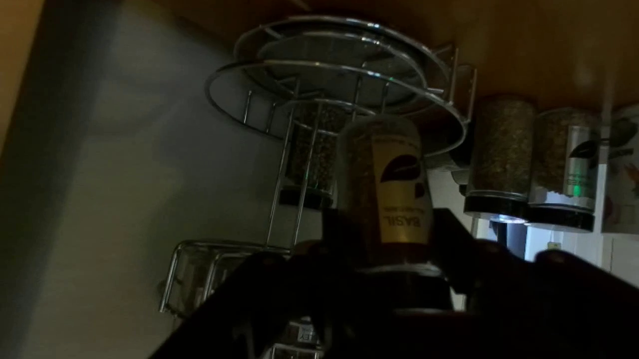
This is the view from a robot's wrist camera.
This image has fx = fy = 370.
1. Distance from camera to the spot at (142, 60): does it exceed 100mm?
yep
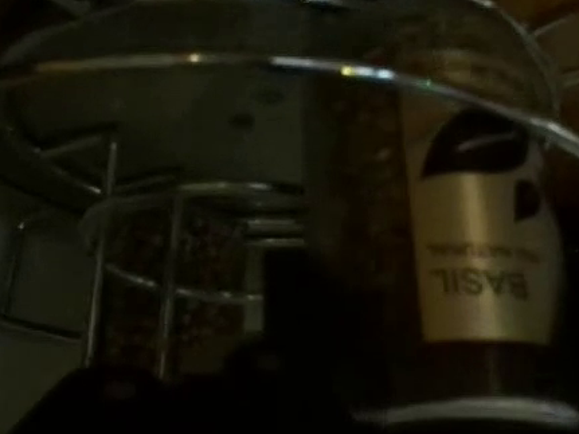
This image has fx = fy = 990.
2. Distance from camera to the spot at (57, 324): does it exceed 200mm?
yep
